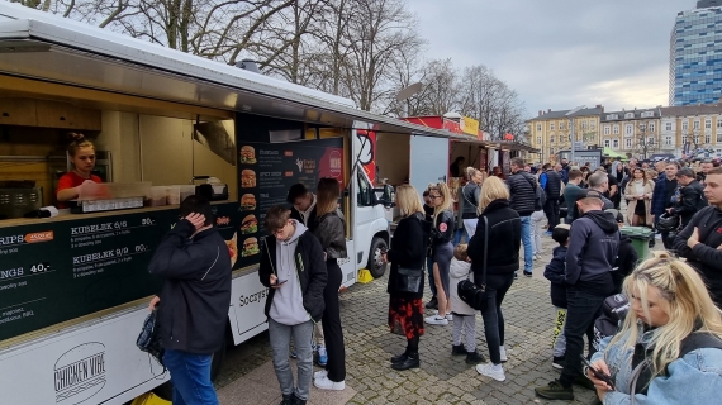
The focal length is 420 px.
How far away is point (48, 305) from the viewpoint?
2.48 meters

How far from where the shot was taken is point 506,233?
12.6ft

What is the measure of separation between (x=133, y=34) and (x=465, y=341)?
11.6 metres

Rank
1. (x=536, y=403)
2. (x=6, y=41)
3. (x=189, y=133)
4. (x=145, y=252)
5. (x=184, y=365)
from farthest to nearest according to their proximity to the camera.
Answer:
(x=189, y=133)
(x=536, y=403)
(x=145, y=252)
(x=184, y=365)
(x=6, y=41)

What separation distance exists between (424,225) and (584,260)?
4.23ft

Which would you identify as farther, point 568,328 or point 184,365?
point 568,328

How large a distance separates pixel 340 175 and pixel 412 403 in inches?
117

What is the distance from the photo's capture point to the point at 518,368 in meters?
4.32

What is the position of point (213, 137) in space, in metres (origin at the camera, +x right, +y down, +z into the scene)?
(-1.57, -0.69, 4.32)

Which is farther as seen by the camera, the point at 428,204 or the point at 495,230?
the point at 428,204

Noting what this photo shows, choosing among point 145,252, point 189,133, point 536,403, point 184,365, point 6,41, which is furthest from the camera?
point 189,133

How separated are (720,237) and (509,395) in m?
2.02

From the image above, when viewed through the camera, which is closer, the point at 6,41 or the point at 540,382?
the point at 6,41

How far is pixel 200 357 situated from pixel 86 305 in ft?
2.93

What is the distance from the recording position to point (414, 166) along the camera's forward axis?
1320 cm

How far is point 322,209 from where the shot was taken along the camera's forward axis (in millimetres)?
3909

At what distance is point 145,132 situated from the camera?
4.27m

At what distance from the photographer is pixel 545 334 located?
5158 mm

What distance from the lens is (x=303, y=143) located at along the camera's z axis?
499cm

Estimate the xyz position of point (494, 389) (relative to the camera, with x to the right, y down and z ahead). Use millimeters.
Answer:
(1157, 1646, 3913)

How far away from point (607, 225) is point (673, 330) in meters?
1.99

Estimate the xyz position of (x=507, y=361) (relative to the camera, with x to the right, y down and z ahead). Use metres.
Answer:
(1.44, 1.59, 4.45)

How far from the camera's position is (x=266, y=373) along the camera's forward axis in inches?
158
